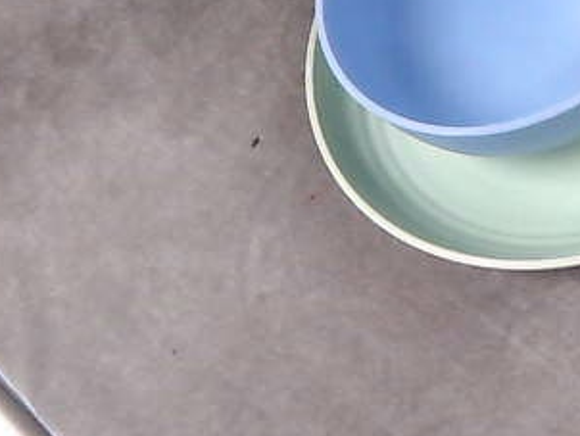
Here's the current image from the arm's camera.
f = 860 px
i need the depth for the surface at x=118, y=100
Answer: About 45.0 cm.
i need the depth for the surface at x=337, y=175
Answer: About 34.2 cm.
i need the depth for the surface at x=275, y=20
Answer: About 42.3 cm.
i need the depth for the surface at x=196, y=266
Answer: About 38.5 cm.
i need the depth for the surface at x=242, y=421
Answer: About 34.2 cm.
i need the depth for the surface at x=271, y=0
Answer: About 42.9 cm.
